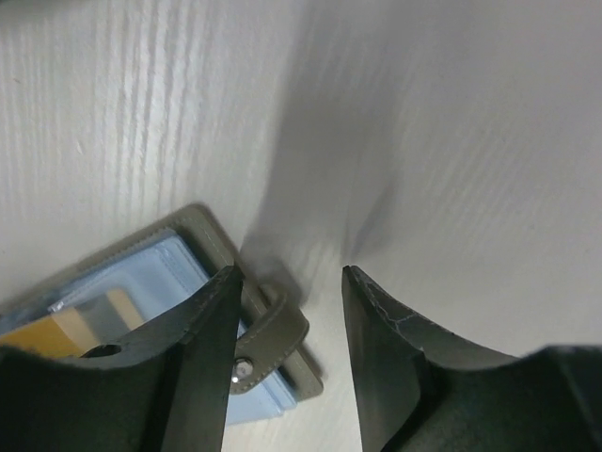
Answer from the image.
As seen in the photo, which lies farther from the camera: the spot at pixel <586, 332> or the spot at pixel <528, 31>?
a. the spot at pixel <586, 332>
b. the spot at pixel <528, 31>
a. the spot at pixel <586, 332>
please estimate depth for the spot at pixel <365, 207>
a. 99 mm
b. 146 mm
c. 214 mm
b. 146 mm
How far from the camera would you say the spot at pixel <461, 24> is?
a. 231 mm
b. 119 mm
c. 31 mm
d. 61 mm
b. 119 mm
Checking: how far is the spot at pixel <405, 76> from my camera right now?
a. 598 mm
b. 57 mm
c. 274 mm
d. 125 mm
d. 125 mm
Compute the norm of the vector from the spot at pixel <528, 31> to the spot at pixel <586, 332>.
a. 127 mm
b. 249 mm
a. 127 mm
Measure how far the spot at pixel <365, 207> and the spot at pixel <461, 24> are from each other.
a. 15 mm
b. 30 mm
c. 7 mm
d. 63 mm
d. 63 mm
